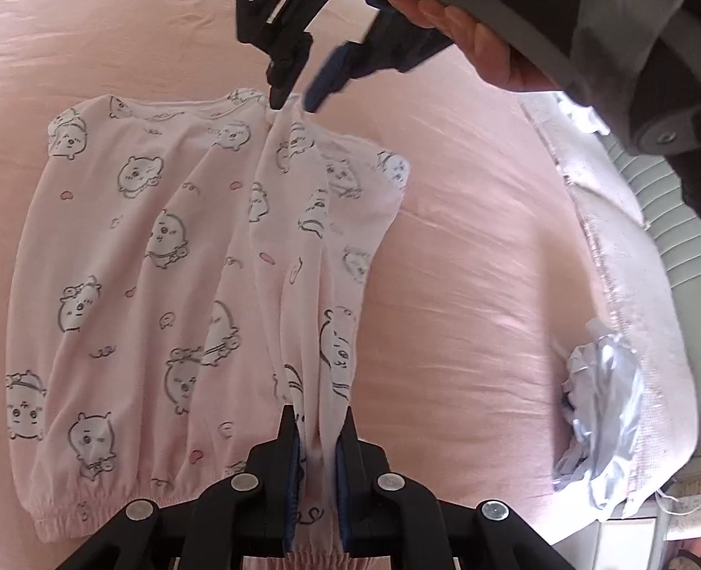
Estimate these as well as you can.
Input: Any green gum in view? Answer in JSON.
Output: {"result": false}
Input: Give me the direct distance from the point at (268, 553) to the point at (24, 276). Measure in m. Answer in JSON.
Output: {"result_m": 0.21}
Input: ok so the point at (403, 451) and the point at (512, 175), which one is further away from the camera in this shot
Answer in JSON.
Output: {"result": "point at (512, 175)"}
